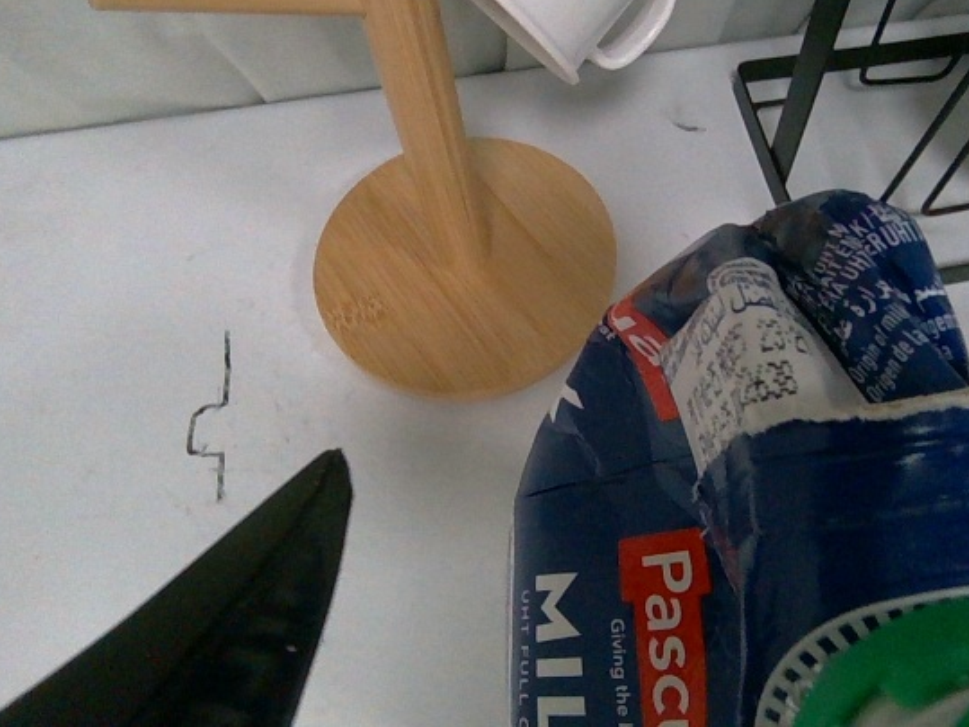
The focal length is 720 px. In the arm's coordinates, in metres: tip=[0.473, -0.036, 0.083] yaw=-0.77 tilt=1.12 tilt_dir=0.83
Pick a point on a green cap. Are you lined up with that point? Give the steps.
Green cap: pixel (935, 673)
Spot straight below the gripper: (598, 517)
Error right in the image: about 0.020 m
Error up in the image: about -0.032 m
Image right, in the arm's axes = (cos(yaw), sin(yaw)) = (cos(-0.77), sin(-0.77)) = (0.718, -0.696)
Image up, in the arm's axes = (-sin(yaw), cos(yaw)) = (0.696, 0.718)
Move = error right * image right + error up * image up = 0.020 * (0.718, -0.696) + (-0.032) * (0.696, 0.718) = (-0.008, -0.037) m
Target = tip + move = (0.473, -0.036) + (-0.008, -0.037) = (0.465, -0.073) m
Length of the move = sqrt((-0.008)^2 + (-0.037)^2) = 0.038 m
Lined up (within 0.02 m)? 0.038 >= 0.02, so no
